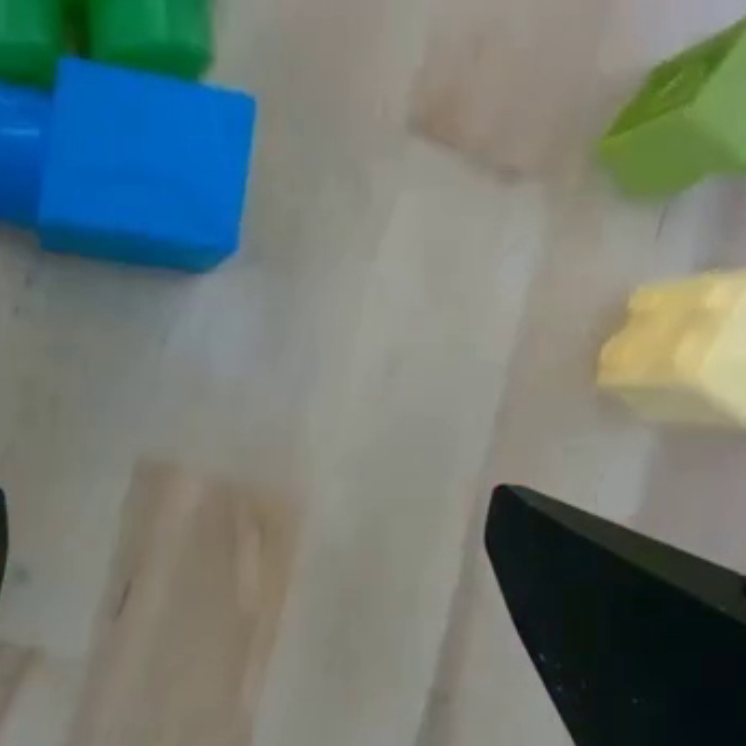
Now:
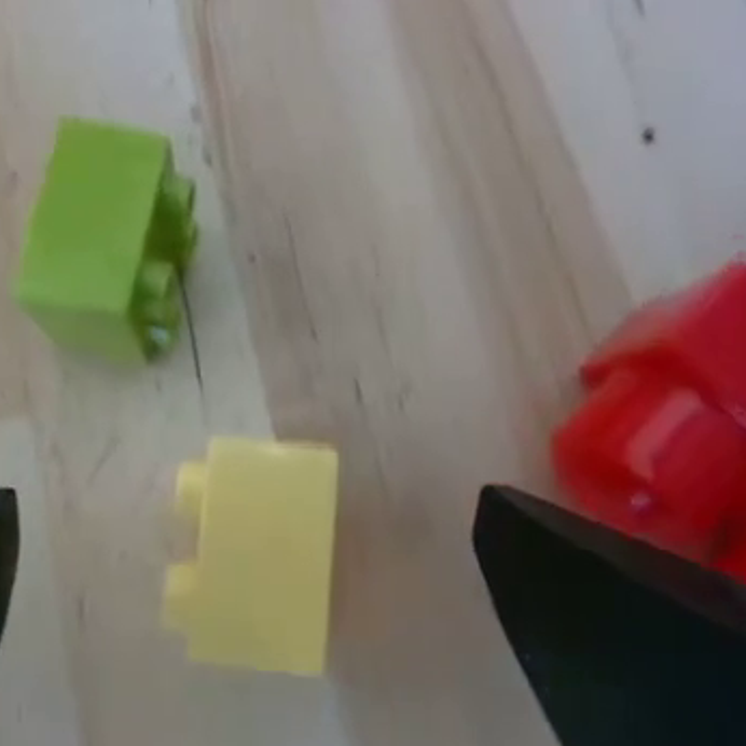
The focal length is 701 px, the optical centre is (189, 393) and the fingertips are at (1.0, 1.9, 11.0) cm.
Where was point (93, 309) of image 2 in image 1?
[714, 135]
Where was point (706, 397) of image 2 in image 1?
out of view
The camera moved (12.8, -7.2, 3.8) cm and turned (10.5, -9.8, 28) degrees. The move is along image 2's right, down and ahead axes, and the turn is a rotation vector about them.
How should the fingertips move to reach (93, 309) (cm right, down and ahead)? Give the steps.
In image 1: (714, 135)
Lens distortion: small
With the camera's turn undone = (714, 135) rotated by (-10.5, 9.8, -28) degrees = (695, -5)
Shift in x = 695 - 93 = 602 px
Pixels from centre = 695 - 189 = 506 px
Depth = (focal length * move right - pixels from centre * move ahead) / shift = (701 * 12.8 - 506 * 3.8) / 602 = (8972.8 - 1922.8) / 602 = 7050 / 602 = 11.7 cm
Right of the camera = (x - centre x) * depth / focal length = (93 - 189) * 11.7 / 701 = -1.6 cm
Down from the camera = (y - centre y) * depth / focal length = (309 - 393) * 11.7 / 701 = -1.4 cm
From the fingertips = (right, down, depth) - fingertips = (-1.6, -1.4, 11.7) - (1.0, 1.9, 11.0) = (-2.6, -3.3, 0.7) cm
Would the fingertips close on that exact spot? no
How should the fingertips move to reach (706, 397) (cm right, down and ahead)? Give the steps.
In image 1: out of view, so can't triangulate
Depth ≈ 10.5 cm
Right of the camera ≈ 7.9 cm
Down from the camera ≈ 0.1 cm
From the fingertips = (right, down, depth) - fingertips = (7.9, 0.1, 10.5) - (1.0, 1.9, 11.0) = (6.9, -1.8, -0.5) cm
Would the fingertips close on that exact spot? no
